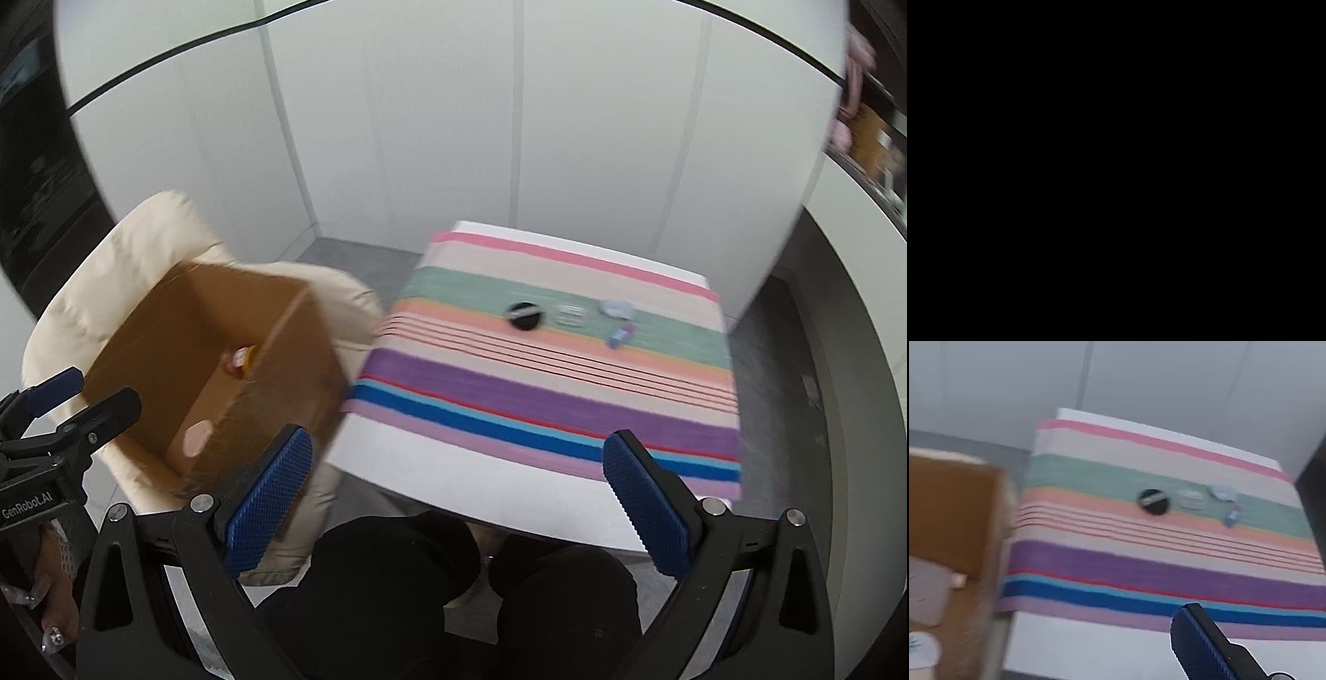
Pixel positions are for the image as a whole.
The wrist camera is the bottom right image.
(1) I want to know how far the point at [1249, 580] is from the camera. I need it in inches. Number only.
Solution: 21.5
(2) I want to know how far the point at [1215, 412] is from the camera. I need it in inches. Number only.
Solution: 44.5
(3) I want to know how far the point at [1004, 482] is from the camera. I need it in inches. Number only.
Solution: 12.5
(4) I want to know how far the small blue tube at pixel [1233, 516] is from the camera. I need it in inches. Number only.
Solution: 24.3
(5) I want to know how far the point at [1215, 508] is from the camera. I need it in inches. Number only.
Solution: 25.0
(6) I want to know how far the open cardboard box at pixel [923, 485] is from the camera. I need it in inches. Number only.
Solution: 13.1
